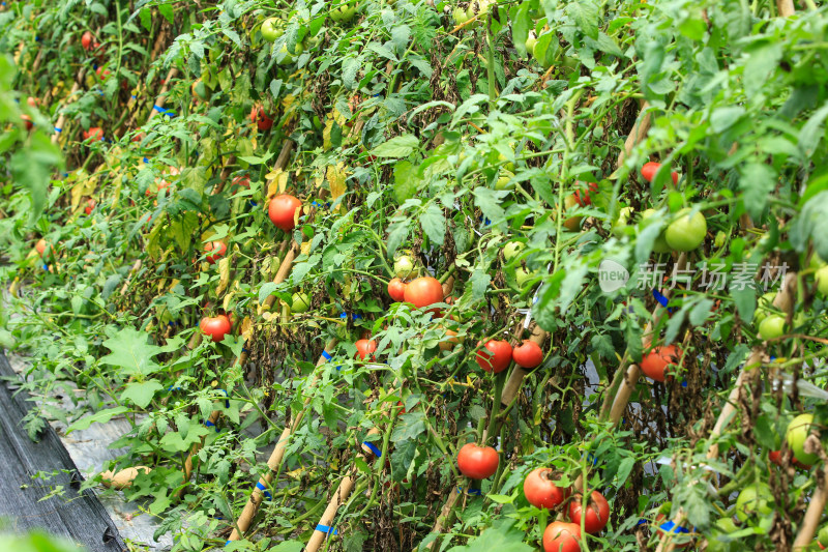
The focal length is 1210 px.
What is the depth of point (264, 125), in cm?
255.2
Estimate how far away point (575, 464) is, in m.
1.736
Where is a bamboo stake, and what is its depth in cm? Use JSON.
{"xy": [275, 457], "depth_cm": 226.5}
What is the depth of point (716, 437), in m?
1.531
